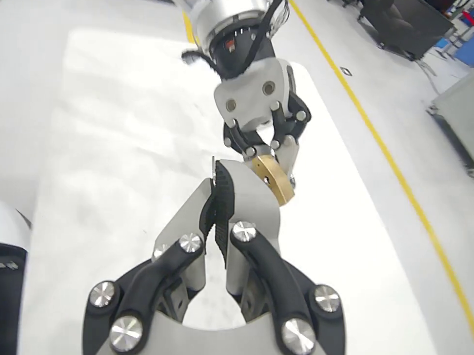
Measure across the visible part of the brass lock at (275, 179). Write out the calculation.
Actual span ≈ 4.8 cm
Endpoints: (256, 155), (291, 198)
Span in pixels = √((291 - 256)² + (198 - 155)²) = 55 px
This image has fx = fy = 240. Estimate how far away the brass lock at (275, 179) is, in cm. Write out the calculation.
Distance = focal length × actual span / span in pixels = 240 × 4.8 / 55 = 20.9 cm
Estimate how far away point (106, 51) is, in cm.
48.6
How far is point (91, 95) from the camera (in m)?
0.418
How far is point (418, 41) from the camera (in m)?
3.110
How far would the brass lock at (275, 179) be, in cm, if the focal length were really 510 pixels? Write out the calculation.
Distance = focal length × actual span / span in pixels = 510 × 4.8 / 55 = 44.5 cm
